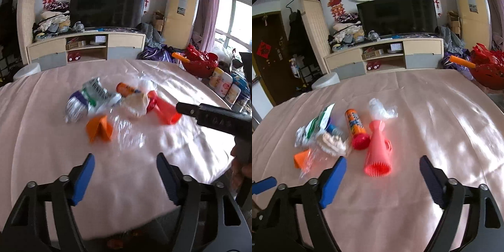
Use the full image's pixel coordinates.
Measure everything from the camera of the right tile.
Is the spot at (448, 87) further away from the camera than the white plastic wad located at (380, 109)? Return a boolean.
True

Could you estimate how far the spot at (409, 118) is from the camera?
22.5cm.

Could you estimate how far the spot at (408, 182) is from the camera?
14.0cm.

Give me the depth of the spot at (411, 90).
29.9cm.

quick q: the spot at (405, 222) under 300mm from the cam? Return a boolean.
True

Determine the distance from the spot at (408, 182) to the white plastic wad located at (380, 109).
13.4cm.

